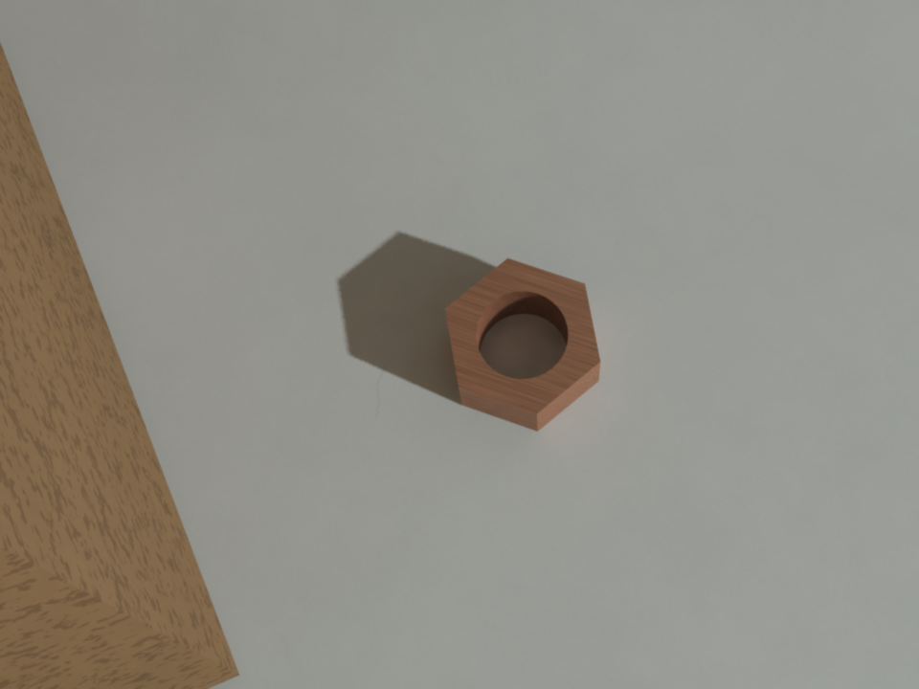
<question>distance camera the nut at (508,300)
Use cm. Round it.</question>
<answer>about 39 cm</answer>
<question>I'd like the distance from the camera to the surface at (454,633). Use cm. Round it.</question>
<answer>about 38 cm</answer>
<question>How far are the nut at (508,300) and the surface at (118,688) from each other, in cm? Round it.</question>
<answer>about 12 cm</answer>
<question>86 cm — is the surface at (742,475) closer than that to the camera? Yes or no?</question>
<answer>yes</answer>
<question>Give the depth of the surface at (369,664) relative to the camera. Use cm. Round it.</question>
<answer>about 38 cm</answer>
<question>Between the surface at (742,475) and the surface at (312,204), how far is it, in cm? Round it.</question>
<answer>about 12 cm</answer>
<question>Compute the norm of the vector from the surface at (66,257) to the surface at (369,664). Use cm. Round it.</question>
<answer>about 11 cm</answer>
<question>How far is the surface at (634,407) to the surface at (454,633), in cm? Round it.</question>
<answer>about 7 cm</answer>
